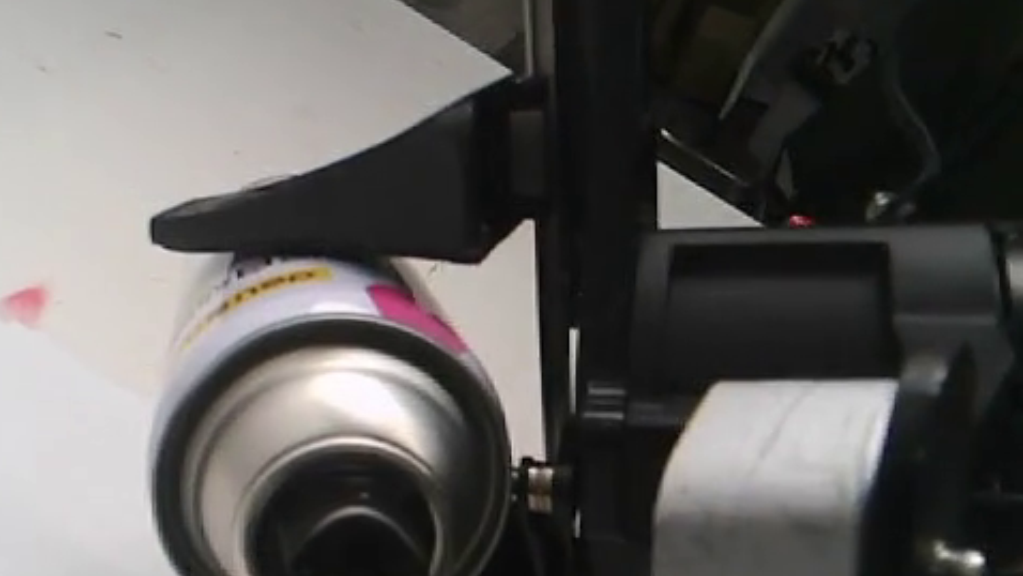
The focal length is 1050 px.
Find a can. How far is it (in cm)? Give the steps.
Location: (324, 399)
Edges: (153, 446), (508, 446)
Apparent span = 508 - 153 = 355 px
Actual span ~ 5.7 cm
Distance from the camera = focal length * actual span / apparent span = 1050 * 5.7 / 355 = 16.9 cm
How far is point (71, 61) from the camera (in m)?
0.53
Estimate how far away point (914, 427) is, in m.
0.11
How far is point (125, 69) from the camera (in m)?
0.55
